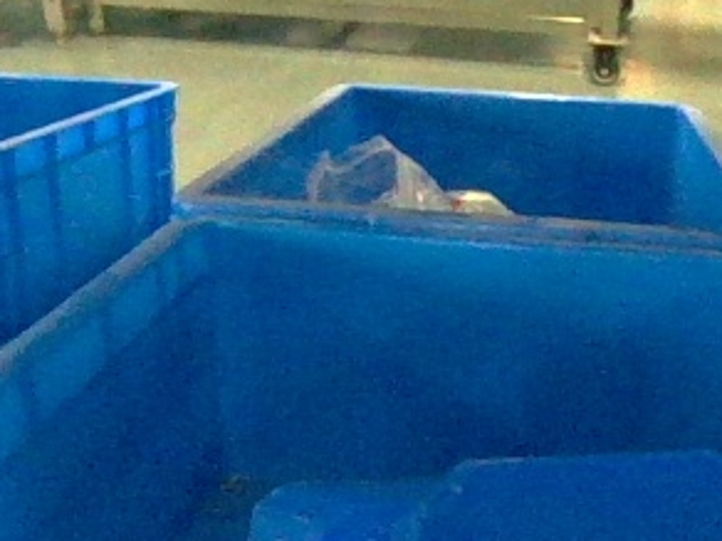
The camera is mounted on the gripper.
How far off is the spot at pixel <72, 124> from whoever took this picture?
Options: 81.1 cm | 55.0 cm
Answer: 81.1 cm
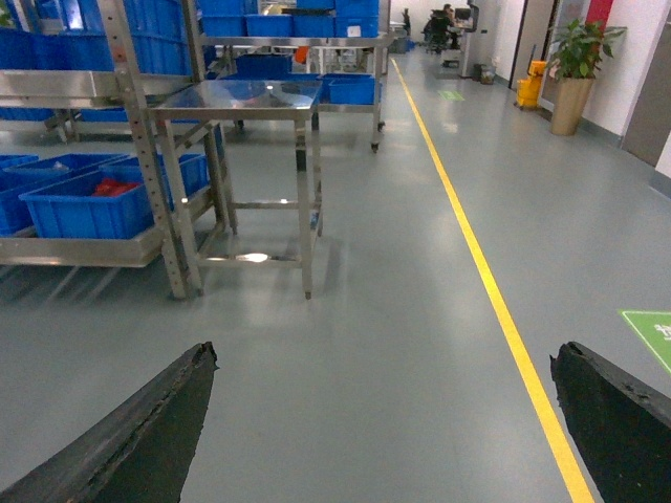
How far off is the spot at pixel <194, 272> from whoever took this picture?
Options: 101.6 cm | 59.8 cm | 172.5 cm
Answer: 172.5 cm
